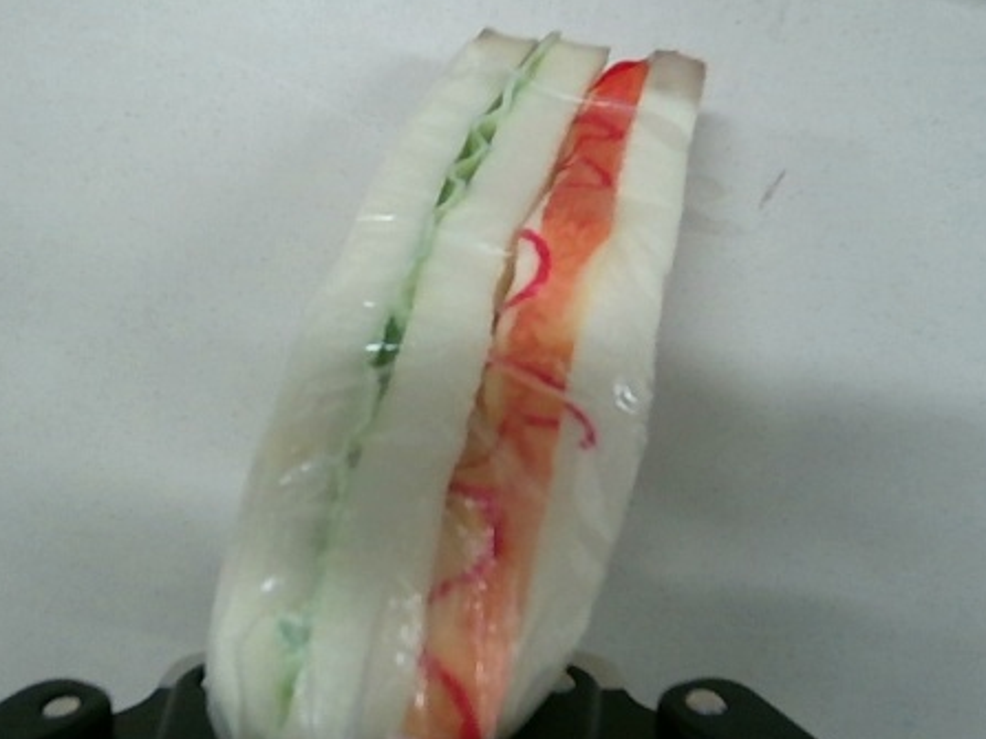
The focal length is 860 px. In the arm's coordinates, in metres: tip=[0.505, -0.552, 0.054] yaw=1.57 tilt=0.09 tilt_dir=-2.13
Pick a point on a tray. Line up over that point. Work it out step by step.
Tray: at (27, 195)
Going straight down, the gripper lands at: (439, 524)
Error right in the picture ≈ -0.100 m
Error up in the picture ≈ 0.082 m
Picture right, in the arm's axes = (cos(yaw), sin(yaw)) = (cos(1.57), sin(1.57)) = (0.001, 1.000)
Picture up, in the arm's axes = (-sin(yaw), cos(yaw)) = (-1.000, 0.001)
Move = error right × picture right + error up × picture up = -0.100 × (0.001, 1.000) + 0.082 × (-1.000, 0.001) = (-0.082, -0.100) m
New position = tip + move = (0.505, -0.552) + (-0.082, -0.100) = (0.423, -0.652) m
Length of the move = √((-0.082)² + (-0.100)²) = 0.129 m
Lined up before moving (within 0.02 m)? 0.129 ≥ 0.02, so no
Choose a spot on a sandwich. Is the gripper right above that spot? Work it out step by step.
Sandwich: at (468, 459)
Going straight down, the gripper lands at: (439, 524)
Error right in the picture ≈ 0.016 m
Error up in the picture ≈ 0.042 m
Picture right, in the arm's axes = (cos(yaw), sin(yaw)) = (cos(1.57), sin(1.57)) = (0.001, 1.000)
Picture up, in the arm's axes = (-sin(yaw), cos(yaw)) = (-1.000, 0.001)
Move = error right × picture right + error up × picture up = 0.016 × (0.001, 1.000) + 0.042 × (-1.000, 0.001) = (-0.042, 0.016) m
New position = tip + move = (0.505, -0.552) + (-0.042, 0.016) = (0.463, -0.536) m
Length of the move = √((-0.042)² + 0.016²) = 0.045 m
Lined up (within 0.02 m)? 0.045 ≥ 0.02, so no
